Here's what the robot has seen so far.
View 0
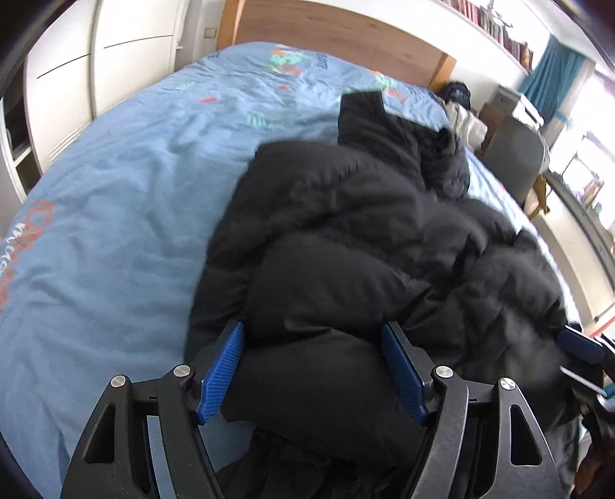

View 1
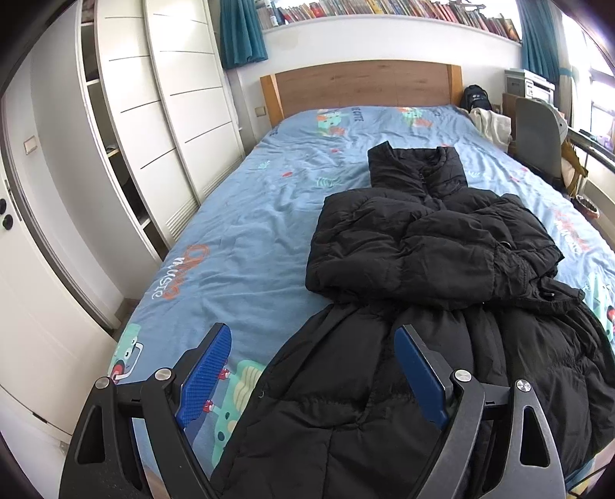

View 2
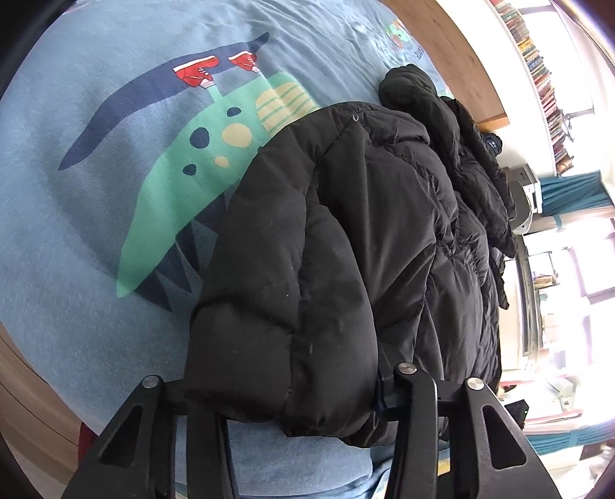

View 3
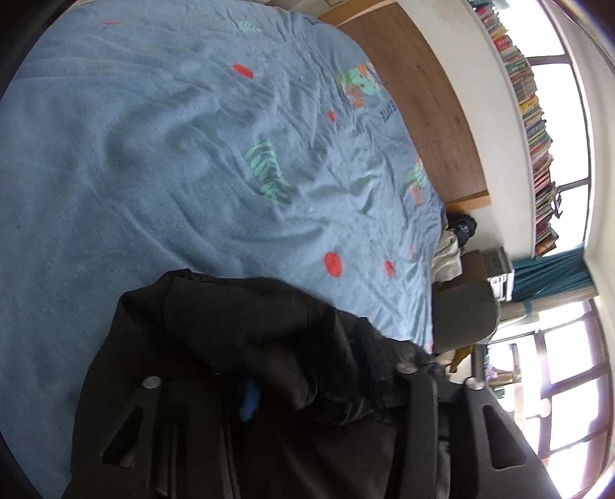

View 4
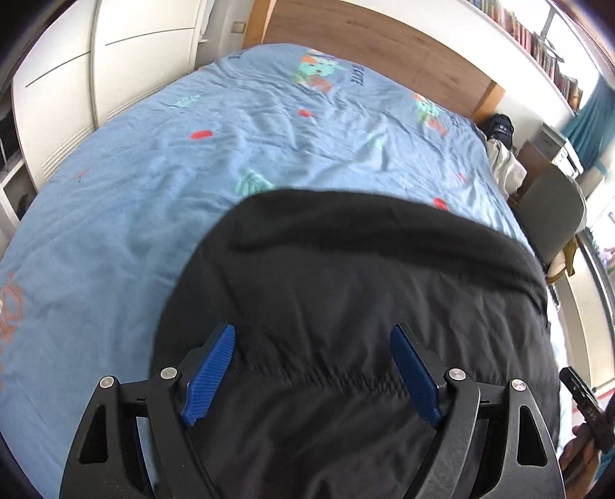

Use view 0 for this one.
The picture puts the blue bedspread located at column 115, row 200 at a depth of 8 in.
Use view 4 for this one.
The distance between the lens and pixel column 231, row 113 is 18 in.
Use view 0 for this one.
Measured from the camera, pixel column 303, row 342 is 4 in away.
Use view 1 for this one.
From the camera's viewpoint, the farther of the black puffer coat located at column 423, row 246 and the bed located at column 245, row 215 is the bed.
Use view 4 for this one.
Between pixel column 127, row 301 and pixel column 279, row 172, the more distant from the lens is pixel column 279, row 172.
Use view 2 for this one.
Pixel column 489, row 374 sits 11 in from the camera.
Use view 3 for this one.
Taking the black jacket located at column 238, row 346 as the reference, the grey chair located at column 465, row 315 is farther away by 44 in.
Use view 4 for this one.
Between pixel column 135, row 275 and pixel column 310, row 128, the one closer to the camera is pixel column 135, row 275.
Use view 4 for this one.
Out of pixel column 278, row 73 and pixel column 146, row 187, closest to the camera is pixel column 146, row 187.
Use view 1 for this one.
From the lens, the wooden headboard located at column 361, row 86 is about 55 in away.
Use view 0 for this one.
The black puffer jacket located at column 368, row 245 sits 5 in from the camera.
